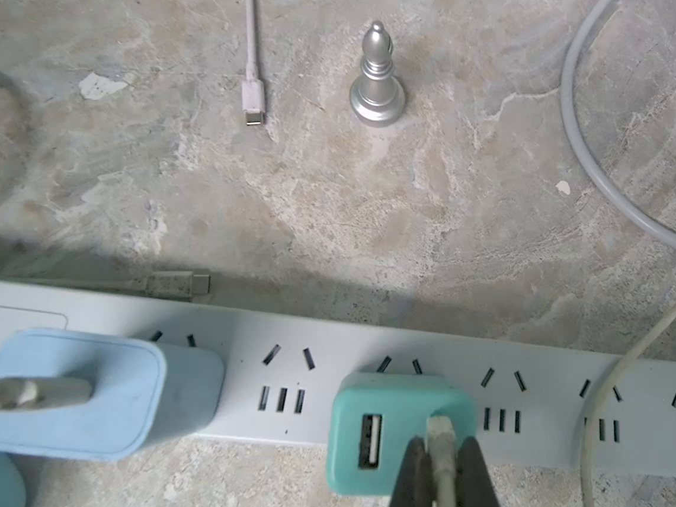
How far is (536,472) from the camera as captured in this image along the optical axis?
0.174 meters

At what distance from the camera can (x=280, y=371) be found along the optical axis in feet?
0.524

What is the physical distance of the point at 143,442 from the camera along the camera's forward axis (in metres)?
0.117

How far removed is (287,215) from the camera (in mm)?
208

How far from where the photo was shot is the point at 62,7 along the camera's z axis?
0.785 ft

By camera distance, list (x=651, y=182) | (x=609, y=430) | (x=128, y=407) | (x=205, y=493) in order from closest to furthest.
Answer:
(x=128, y=407), (x=609, y=430), (x=205, y=493), (x=651, y=182)

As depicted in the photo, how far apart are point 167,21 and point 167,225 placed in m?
0.107

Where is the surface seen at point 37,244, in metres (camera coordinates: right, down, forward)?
(-0.124, -0.004, 0.209)

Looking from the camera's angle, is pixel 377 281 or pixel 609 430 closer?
pixel 609 430

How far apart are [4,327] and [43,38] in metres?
0.143

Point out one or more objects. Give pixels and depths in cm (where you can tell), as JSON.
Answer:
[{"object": "white cable", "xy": [445, 487]}, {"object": "teal charger", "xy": [380, 435], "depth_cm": 10.7}, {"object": "blue charger", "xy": [103, 398], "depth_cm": 11.8}, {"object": "silver chess bishop", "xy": [377, 84], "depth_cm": 19.4}]

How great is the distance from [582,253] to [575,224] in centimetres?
1.6

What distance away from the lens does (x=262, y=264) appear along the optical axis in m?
0.203

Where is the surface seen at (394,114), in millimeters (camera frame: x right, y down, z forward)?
(31, -69, 210)

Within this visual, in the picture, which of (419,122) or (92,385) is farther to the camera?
(419,122)

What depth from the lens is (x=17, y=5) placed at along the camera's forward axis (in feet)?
0.787

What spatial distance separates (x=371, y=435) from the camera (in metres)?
0.107

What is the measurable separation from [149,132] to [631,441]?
0.257 meters
